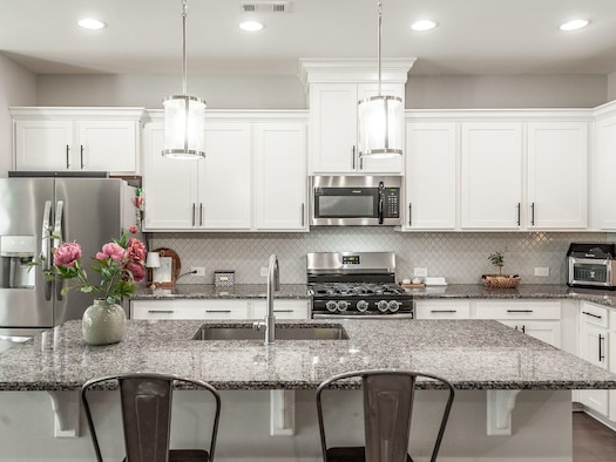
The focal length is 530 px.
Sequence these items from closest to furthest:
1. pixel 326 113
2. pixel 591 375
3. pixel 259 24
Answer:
pixel 591 375
pixel 259 24
pixel 326 113

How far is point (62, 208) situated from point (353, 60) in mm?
2466

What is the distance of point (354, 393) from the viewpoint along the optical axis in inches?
83.3

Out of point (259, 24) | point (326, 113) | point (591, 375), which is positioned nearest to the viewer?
point (591, 375)

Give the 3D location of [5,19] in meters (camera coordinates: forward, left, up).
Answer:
(3.37, 1.96, 1.37)

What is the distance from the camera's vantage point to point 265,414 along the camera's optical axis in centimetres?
211

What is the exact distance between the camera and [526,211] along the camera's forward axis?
4.46m

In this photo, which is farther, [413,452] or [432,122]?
[432,122]

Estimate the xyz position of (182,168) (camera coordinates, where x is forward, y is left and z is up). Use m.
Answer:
(4.36, 1.04, 0.52)

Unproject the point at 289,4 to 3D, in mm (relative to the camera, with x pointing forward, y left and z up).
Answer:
(3173, 113, 1357)

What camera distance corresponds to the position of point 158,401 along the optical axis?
5.15 feet

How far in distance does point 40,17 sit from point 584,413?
15.8 ft

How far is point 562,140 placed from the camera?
446 centimetres

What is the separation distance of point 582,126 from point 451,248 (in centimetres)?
145

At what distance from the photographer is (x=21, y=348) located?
86.6 inches

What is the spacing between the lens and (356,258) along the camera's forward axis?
4.68m

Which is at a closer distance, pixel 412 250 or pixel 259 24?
pixel 259 24

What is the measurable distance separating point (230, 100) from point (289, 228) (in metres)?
1.29

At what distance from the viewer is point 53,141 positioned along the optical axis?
4.25m

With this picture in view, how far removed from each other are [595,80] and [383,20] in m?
2.47

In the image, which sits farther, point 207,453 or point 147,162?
point 147,162

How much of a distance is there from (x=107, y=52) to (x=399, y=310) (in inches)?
117

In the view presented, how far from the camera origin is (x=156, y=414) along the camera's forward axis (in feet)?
5.16
